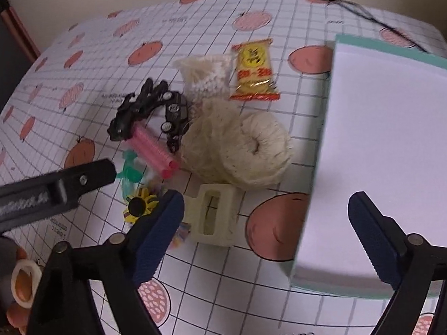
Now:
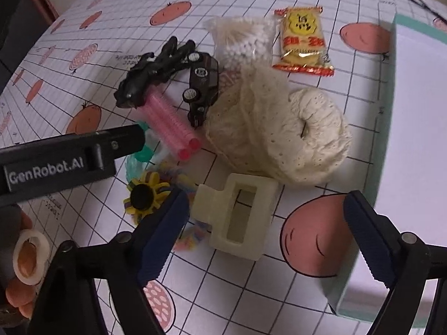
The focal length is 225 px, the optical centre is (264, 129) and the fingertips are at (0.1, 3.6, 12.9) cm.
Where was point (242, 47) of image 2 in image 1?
[204, 84]
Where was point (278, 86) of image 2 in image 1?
[230, 115]
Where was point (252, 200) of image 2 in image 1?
[217, 203]
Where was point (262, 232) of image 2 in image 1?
[227, 226]
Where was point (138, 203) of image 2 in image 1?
[134, 211]
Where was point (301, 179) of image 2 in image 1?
[253, 183]
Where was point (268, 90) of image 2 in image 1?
[221, 119]
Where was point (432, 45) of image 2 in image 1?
[373, 56]
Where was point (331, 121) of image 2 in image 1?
[276, 137]
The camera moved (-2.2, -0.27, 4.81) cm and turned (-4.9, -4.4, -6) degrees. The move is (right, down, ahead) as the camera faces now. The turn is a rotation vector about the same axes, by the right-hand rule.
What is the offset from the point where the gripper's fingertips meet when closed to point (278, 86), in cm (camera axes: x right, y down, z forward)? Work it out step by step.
Match in image 1: (230, 115)
Lens distortion: small
Without the rotation = (230, 115) rotated by (4.9, 4.4, 6) degrees = (250, 93)
Parallax in x = 250 - 278 = -28 px
Pixels from centre = 250 - 264 = -14 px
Depth = (focal length · move right - pixels from centre · move ahead) / parallax = (225 · (-2.2) - (-14) · 4.81) / (-28) = (-495 - (-67.34)) / (-28) = -427.66 / (-28) = 15.3 cm
Right of the camera = (x - centre x) · depth / focal length = (278 - 264) · 15.3 / 225 = 1.0 cm
Down from the camera = (y - centre y) · depth / focal length = (86 - 129) · 15.3 / 225 = -2.9 cm
From the fingertips = (right, down, depth) - fingertips = (1.0, -2.9, 15.3) - (0.1, 3.6, 12.9) = (0.9, -6.5, 2.4) cm
Would the fingertips close on that exact spot? no
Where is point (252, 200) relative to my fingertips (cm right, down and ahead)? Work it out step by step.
Match in image 1: (217, 203)
Lens distortion: too large to triangulate
Estimated depth ≈ 15.7 cm
Right of the camera ≈ -0.8 cm
Down from the camera ≈ 5.2 cm
From the fingertips = (right, down, depth) - fingertips = (-0.8, 5.2, 15.7) - (0.1, 3.6, 12.9) = (-0.9, 1.6, 2.8) cm
Would the fingertips close on that exact spot? no
